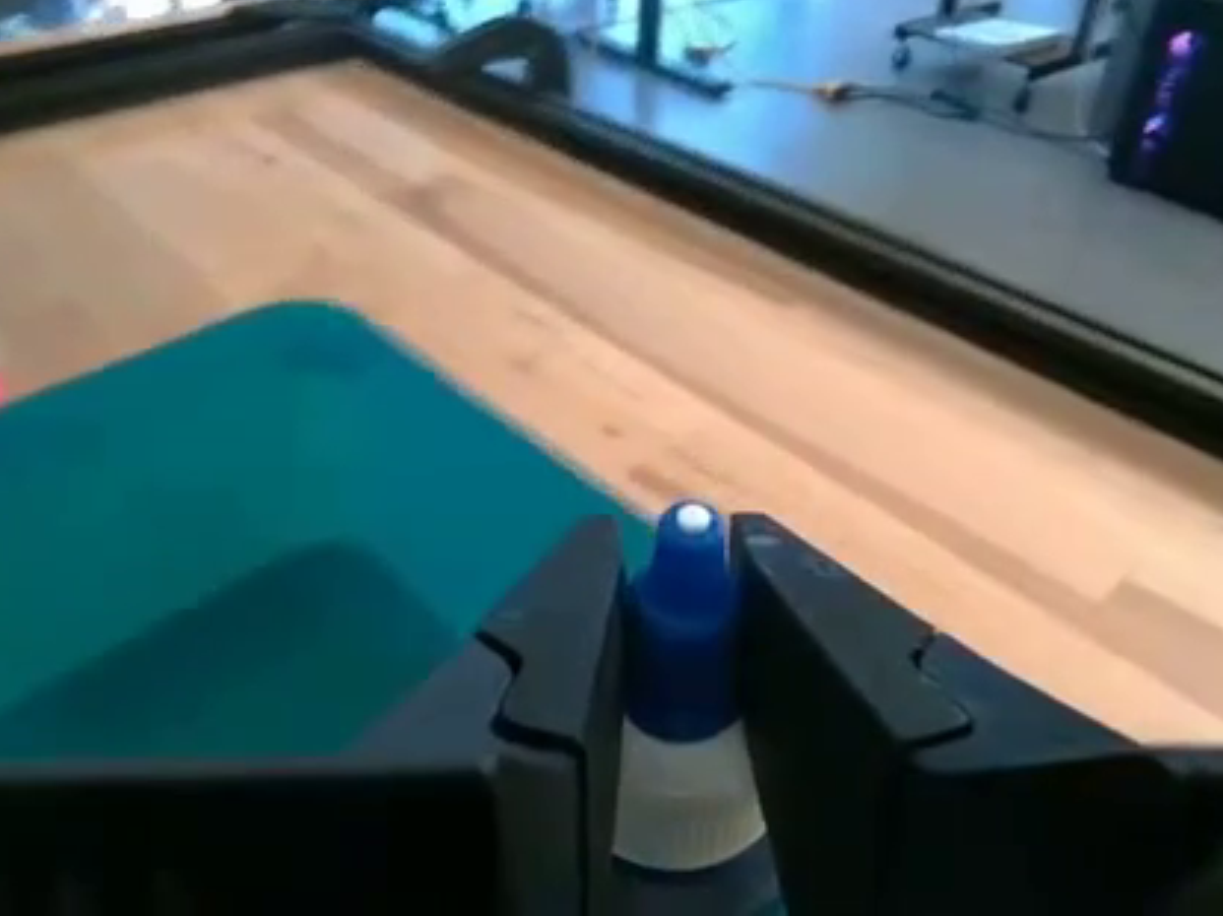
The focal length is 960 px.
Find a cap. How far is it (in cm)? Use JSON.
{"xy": [683, 592], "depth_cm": 8.9}
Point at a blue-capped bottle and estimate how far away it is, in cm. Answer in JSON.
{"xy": [689, 828], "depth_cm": 9.2}
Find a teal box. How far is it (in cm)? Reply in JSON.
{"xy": [166, 571], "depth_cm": 23.0}
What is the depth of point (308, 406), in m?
0.235
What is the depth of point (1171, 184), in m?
2.472
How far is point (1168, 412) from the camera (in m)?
0.299
